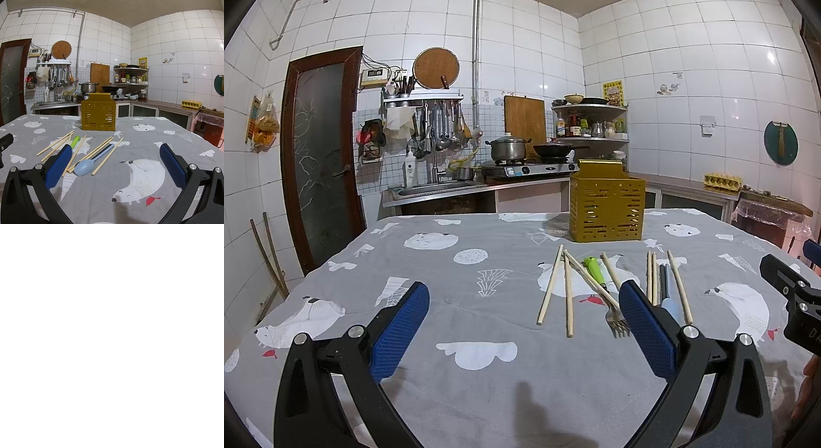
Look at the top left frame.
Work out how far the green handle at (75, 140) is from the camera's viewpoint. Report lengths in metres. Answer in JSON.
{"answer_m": 0.350}

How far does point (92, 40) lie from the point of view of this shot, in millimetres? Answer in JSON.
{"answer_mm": 1762}

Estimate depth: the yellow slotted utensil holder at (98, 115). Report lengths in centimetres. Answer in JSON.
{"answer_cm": 45.9}

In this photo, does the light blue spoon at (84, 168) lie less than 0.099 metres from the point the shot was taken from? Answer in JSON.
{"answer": false}

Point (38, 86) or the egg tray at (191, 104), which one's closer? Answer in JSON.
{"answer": "egg tray at (191, 104)"}

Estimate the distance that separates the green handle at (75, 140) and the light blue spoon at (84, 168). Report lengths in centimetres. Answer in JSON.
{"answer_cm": 15.5}

